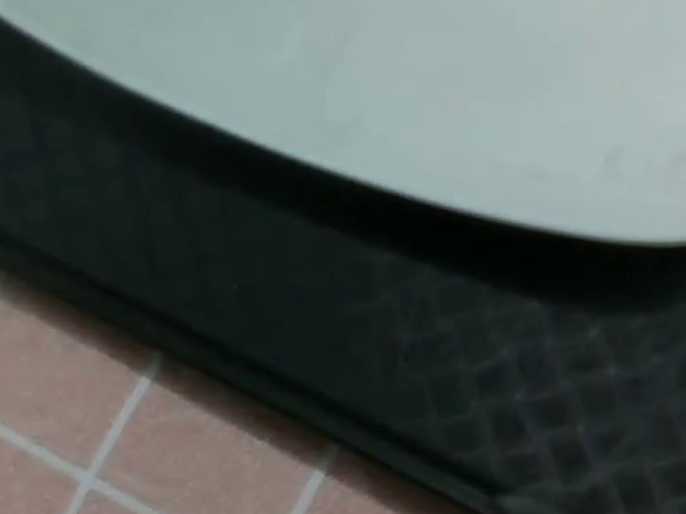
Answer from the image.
Please determine how far apart the point at x=394, y=468 and the point at x=49, y=339 are. [cm] Number only.
Answer:
9.3
Range to the point at x=401, y=205? [cm] Number only.
Answer:
33.5
Along the viewing direction, how far away is the point at x=394, y=468? [cm] Number only.
Answer:
31.3
